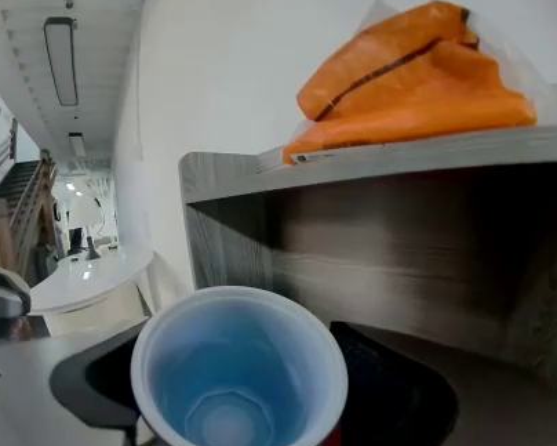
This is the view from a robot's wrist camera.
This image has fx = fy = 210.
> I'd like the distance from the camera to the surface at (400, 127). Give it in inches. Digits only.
3.5
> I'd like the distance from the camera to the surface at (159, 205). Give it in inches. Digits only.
32.1
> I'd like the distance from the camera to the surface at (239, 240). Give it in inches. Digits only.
11.4
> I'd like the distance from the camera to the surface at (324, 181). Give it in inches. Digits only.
4.0
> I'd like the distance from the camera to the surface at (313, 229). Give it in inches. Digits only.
10.6
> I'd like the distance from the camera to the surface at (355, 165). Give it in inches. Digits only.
3.5
